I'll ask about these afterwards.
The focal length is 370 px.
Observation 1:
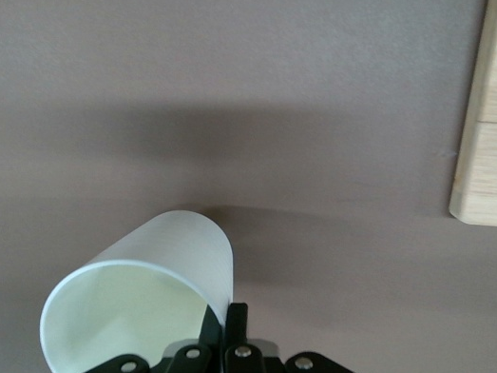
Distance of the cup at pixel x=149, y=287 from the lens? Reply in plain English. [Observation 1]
206 mm, roughly.

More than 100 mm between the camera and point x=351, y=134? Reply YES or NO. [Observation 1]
YES

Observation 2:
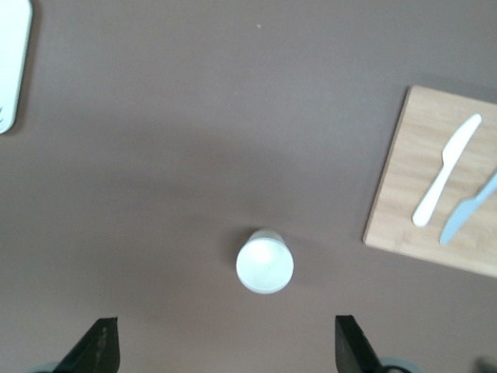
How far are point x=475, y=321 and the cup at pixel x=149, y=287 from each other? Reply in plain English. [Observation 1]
Just about 200 mm.

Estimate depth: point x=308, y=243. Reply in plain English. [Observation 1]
Its depth is about 224 mm.

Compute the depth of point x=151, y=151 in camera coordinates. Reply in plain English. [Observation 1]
Depth: 220 mm.

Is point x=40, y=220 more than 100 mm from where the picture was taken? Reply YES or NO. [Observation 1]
YES

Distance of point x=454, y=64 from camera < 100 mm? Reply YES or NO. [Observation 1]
NO

